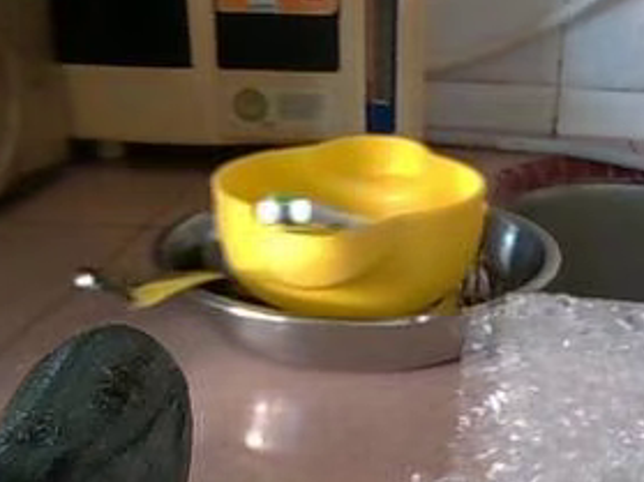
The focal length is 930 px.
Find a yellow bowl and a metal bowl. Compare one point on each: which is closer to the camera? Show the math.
Yellow bowl: pixel (384, 270), depth ≈ 33.4 cm
Metal bowl: pixel (518, 254), depth ≈ 41.0 cm
Compare the depths: 33.4 < 41.0
Closer to the camera: yellow bowl
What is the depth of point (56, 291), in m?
0.405
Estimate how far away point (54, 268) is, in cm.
42.9
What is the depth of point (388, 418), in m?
0.316
